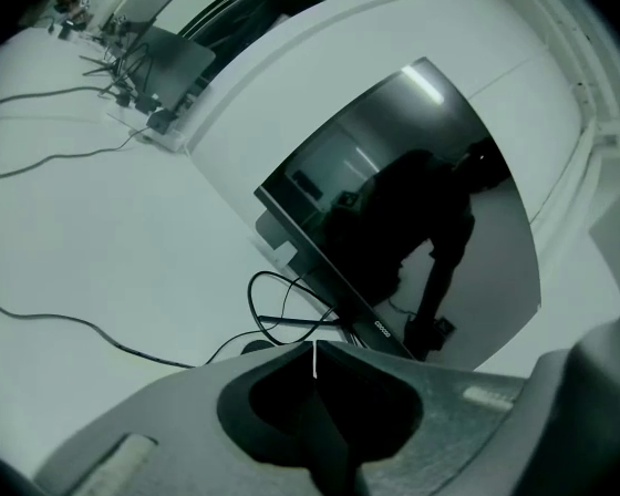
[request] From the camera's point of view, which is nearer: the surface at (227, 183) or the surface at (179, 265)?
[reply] The surface at (179, 265)
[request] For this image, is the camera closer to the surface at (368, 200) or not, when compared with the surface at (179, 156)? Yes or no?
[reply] Yes
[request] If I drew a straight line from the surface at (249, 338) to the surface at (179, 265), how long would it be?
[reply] 128 millimetres
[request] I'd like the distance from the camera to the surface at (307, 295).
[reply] 358 millimetres
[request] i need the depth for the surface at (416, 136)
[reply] 189 millimetres
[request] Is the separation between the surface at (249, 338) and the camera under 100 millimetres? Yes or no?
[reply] No
